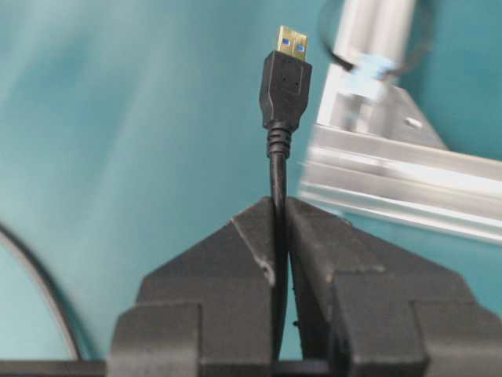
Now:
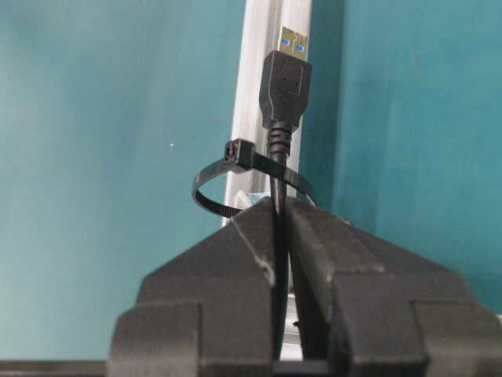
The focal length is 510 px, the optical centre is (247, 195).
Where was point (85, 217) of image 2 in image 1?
[203, 80]
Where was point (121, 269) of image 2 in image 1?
[229, 123]
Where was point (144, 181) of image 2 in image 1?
[255, 55]
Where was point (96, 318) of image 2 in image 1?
[204, 160]
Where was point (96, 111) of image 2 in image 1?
out of view
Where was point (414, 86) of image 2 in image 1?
out of view
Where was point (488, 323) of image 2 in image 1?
on the gripper
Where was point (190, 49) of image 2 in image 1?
out of view
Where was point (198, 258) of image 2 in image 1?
on the gripper
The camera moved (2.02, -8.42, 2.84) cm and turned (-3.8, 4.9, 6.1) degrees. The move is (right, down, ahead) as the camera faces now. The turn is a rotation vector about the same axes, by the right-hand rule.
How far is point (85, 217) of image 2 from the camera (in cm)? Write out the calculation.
Same point in image 1: (203, 80)
Lens distortion: small
With the camera's turn undone = (203, 80) rotated by (3.8, -4.9, -6.1) degrees = (143, 50)
Disparity in y = 50 - 217 = -167 px
Pixels from centre = 50 - 195 = -145 px
Depth = (focal length · move down - pixels from centre · move ahead) / disparity = (510 · (-8.42) - (-145) · 2.84) / (-167) = (-4294.2 - (-411.8)) / (-167) = -3882.4 / (-167) = 23.2 cm
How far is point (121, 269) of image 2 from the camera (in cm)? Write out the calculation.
Same point in image 1: (229, 123)
Lens distortion: small
With the camera's turn undone = (229, 123) rotated by (3.8, -4.9, -6.1) degrees = (175, 92)
Disparity in y = 92 - 269 = -177 px
Pixels from centre = 92 - 195 = -103 px
Depth = (focal length · move down - pixels from centre · move ahead) / disparity = (510 · (-8.42) - (-103) · 2.84) / (-177) = (-4294.2 - (-292.52)) / (-177) = -4001.68 / (-177) = 22.6 cm
